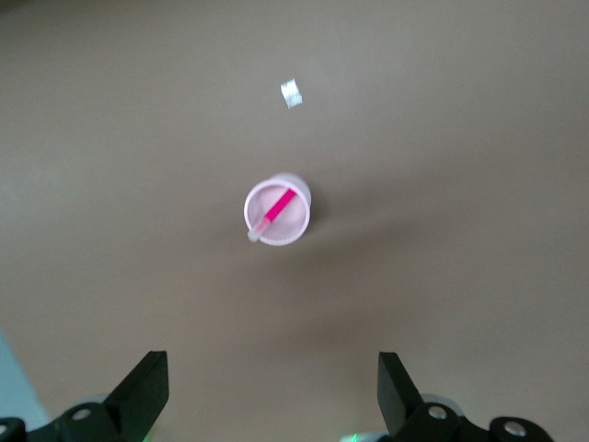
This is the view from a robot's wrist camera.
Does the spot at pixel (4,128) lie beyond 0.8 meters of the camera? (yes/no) No
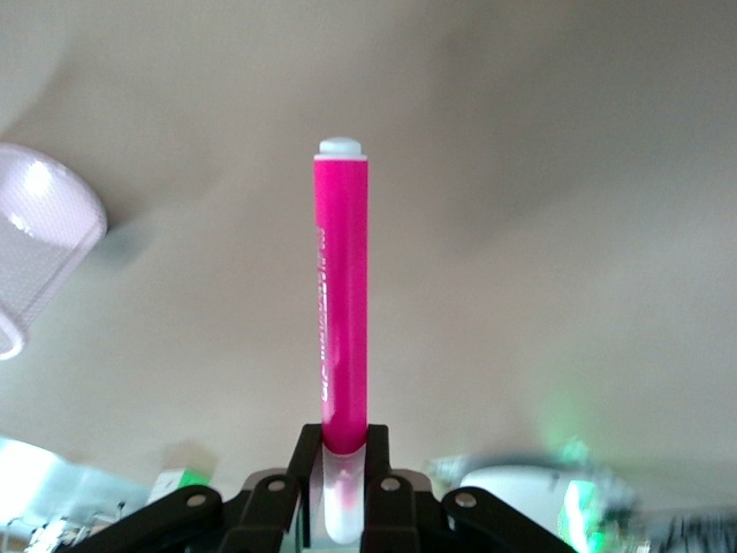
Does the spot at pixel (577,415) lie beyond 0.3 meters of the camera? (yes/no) Yes
